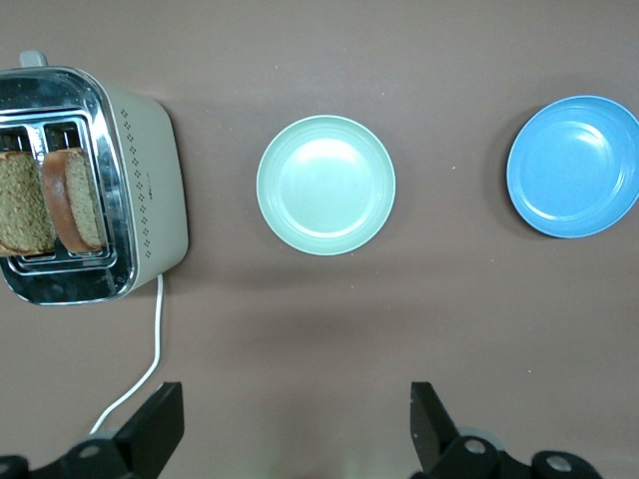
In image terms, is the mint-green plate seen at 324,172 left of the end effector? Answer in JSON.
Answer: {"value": false}
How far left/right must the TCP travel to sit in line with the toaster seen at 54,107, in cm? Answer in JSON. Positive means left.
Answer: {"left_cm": 26.1}
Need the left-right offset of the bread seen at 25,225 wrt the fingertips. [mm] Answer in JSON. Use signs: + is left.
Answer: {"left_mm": 301}
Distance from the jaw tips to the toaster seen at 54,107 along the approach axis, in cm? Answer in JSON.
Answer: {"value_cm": 23.8}
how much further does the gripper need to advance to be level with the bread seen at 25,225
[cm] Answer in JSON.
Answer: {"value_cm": 24.3}
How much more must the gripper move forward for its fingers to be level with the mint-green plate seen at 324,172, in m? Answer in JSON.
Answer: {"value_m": 0.417}
